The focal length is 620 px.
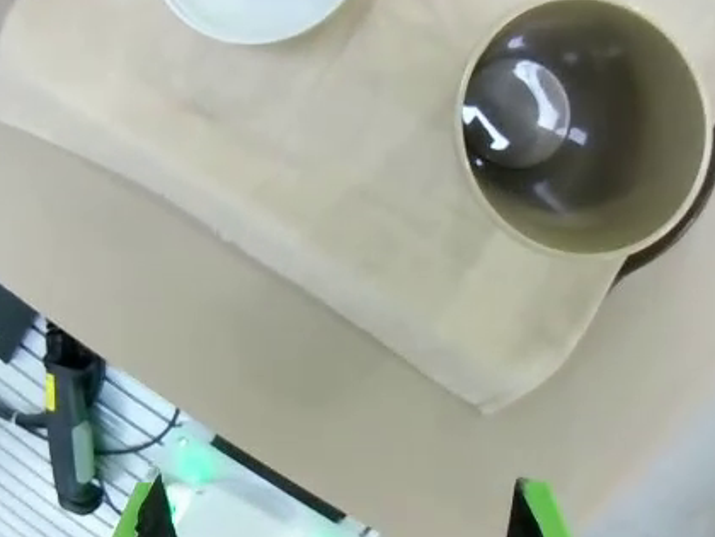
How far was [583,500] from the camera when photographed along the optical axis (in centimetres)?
40.4

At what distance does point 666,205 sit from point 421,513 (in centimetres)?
30.7

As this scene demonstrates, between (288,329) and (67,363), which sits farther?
(67,363)

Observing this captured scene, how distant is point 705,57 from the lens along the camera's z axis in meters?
0.304

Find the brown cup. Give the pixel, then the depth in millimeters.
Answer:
[584,127], 290 millimeters

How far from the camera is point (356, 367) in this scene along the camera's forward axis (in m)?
0.397

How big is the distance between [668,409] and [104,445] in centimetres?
54.8

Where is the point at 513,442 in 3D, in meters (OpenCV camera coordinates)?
(0.106, 0.116, 0.398)

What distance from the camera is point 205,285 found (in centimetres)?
39.2

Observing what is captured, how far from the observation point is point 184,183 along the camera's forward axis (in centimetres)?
36.9

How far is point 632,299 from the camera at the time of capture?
36.3 centimetres

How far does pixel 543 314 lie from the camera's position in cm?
35.2

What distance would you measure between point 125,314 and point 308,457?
0.163 meters

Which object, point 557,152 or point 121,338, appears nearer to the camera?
point 557,152

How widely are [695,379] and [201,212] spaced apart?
343mm

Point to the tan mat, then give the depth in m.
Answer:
[341,152], 0.352 m

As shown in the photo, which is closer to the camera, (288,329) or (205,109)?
(205,109)

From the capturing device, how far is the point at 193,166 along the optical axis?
36.1 cm

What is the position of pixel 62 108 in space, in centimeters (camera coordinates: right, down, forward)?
(-18.8, -10.6, 35.8)
